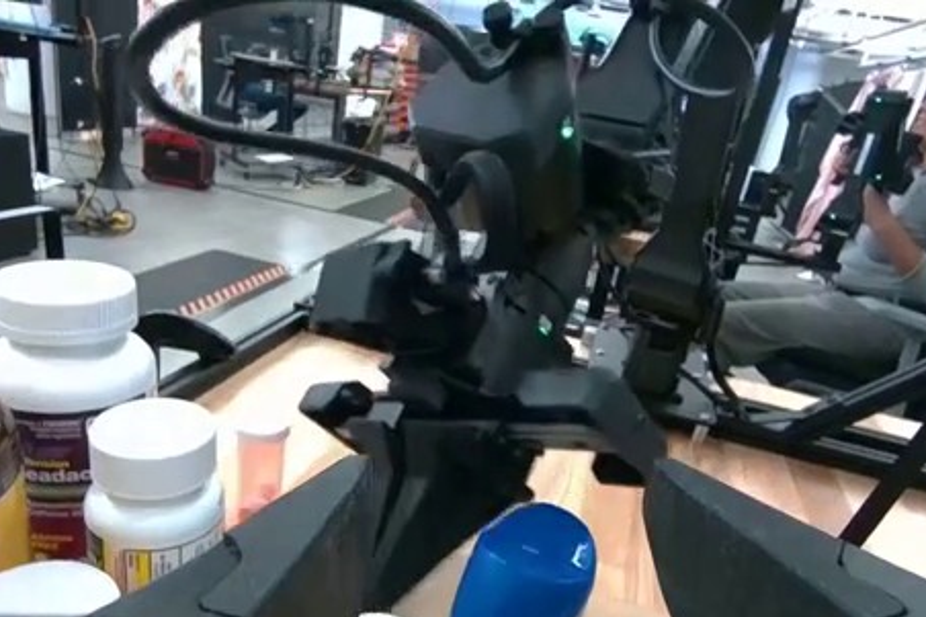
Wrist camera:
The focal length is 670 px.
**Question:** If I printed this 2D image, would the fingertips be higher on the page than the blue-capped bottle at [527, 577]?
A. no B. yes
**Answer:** B

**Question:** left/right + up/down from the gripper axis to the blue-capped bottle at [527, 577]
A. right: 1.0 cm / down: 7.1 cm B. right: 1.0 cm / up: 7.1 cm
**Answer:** A

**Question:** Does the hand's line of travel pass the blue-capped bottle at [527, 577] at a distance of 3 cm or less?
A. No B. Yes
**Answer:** A

